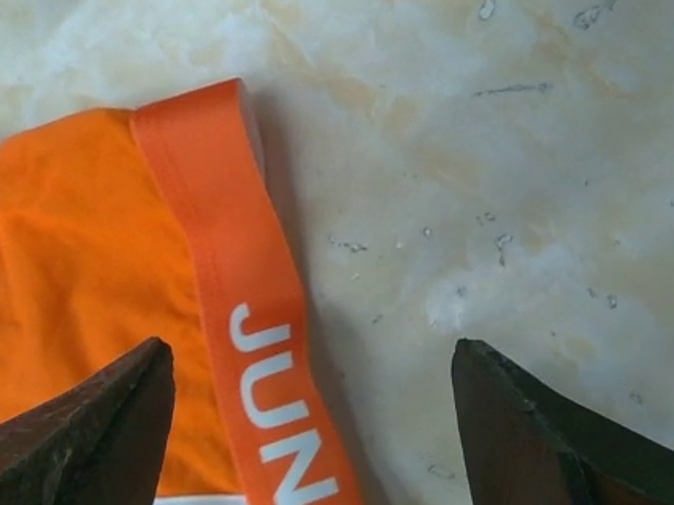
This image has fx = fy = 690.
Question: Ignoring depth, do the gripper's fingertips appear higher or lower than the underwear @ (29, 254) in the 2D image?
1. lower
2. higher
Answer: 1.

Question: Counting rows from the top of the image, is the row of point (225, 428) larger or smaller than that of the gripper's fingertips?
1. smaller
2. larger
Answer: 2.

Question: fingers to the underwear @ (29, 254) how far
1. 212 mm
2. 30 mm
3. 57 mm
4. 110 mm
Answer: 4.

